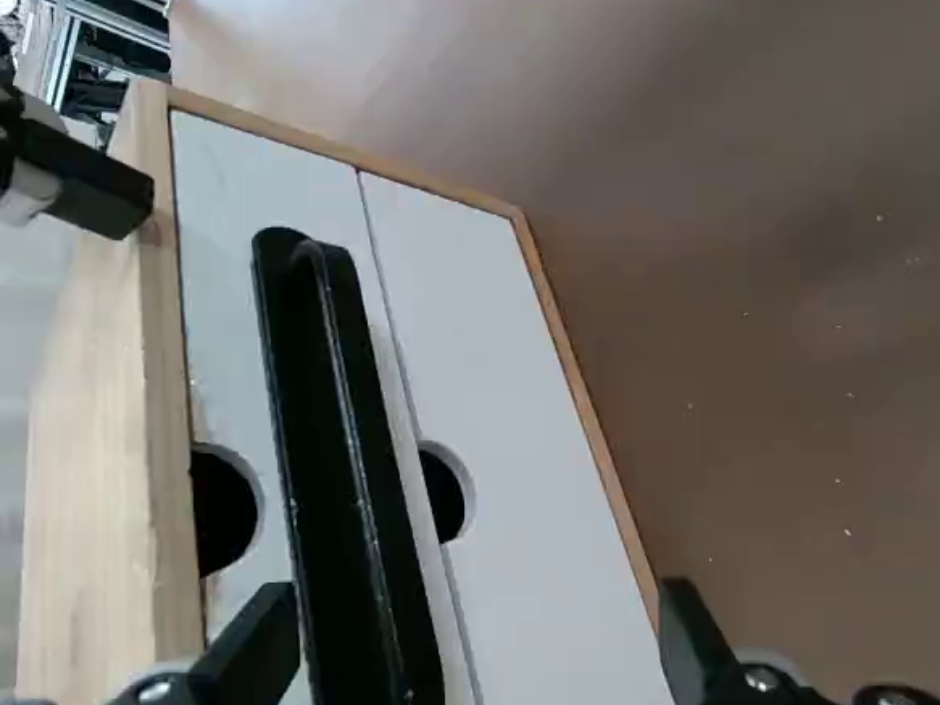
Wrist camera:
Is the drawer at pixel 468,492 inside 20 centimetres of the manipulator's finger tips? Write 1 for yes and 0 for no. 1
Is the black handle at pixel 339,508 inside 8.9 centimetres of the manipulator's finger tips? Write 1 for yes and 0 for no. 1
